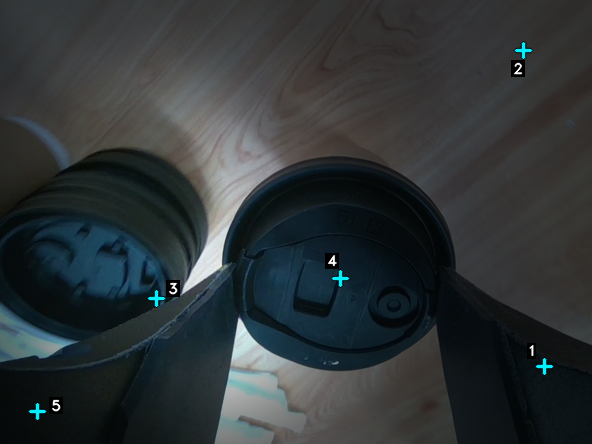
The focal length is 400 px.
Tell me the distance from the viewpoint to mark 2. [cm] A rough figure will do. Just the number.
21
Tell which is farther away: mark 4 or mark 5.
mark 4
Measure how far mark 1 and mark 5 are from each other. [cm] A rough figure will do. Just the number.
8
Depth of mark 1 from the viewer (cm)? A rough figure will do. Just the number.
6
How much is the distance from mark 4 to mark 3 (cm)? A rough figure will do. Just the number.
13
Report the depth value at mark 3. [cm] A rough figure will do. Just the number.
23
